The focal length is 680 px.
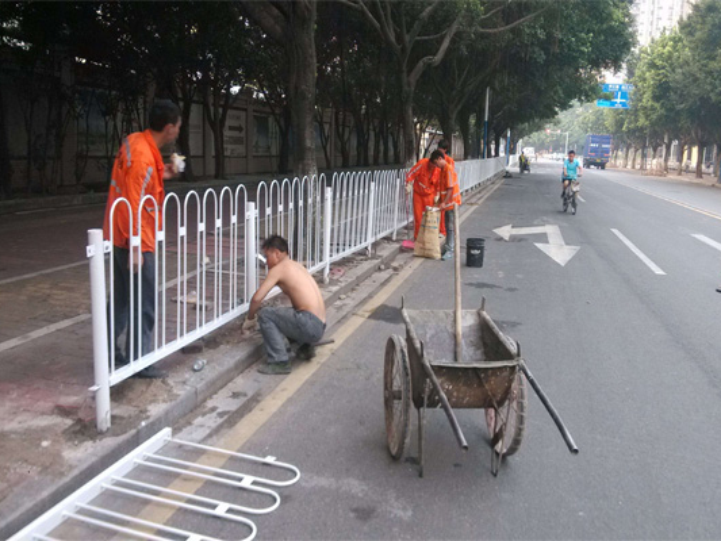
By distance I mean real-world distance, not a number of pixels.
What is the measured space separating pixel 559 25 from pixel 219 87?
10.2m

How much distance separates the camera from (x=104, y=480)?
3.34 m

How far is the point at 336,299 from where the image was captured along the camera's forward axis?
7451mm

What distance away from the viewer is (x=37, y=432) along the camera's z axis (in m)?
3.61

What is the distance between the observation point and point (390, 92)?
31.4 meters

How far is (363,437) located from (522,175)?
138ft

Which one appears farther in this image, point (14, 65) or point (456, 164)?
point (456, 164)

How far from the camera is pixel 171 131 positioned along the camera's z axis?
433cm

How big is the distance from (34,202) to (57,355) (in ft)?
31.4

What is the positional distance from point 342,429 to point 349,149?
136 feet

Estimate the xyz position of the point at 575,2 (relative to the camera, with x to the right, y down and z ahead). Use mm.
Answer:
(5906, -7371, 18518)

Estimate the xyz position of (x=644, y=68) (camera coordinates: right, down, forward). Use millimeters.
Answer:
(22238, -15826, 52764)

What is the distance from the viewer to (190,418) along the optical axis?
4.25 meters

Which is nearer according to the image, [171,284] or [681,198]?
[171,284]

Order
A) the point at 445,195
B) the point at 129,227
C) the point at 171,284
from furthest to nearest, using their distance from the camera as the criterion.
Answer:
the point at 445,195
the point at 171,284
the point at 129,227

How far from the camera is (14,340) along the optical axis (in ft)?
16.6

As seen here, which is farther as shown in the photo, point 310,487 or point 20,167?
point 20,167

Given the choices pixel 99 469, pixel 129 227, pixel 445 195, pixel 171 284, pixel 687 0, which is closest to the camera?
pixel 99 469

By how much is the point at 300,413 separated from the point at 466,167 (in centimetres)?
1753

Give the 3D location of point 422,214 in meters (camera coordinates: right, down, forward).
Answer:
(0.95, -0.86, 10.34)

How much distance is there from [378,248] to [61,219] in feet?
19.1

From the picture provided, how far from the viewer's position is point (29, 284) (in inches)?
271

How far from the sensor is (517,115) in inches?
1647
